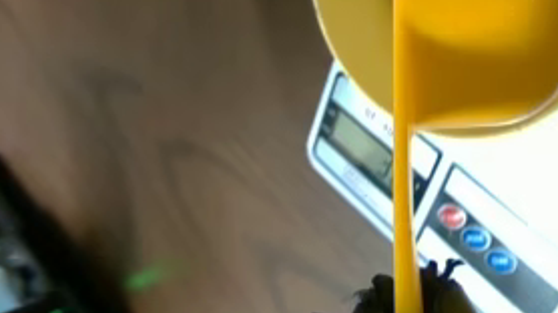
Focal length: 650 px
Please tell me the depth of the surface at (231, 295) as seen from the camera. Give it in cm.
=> Somewhere near 44.6 centimetres.
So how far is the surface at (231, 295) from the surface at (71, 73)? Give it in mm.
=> They're about 224 millimetres apart.
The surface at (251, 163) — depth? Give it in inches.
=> 15.8 inches from the camera.
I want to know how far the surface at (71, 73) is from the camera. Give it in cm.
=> Its depth is about 53.9 centimetres.
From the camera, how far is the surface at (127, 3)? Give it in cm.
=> I'd estimate 46.3 centimetres.
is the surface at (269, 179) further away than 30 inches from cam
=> no
